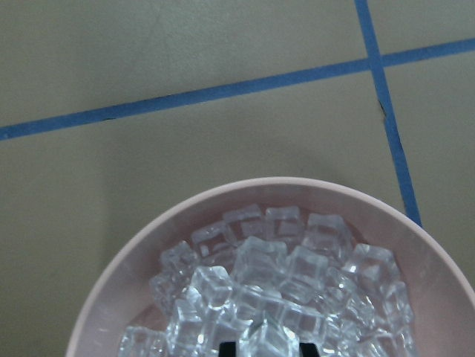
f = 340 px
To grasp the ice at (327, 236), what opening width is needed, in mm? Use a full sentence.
The real-world width of the ice at (327, 236) is close to 28 mm.
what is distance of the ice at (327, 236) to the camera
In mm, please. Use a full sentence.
From the lens, the ice at (327, 236) is about 201 mm away.
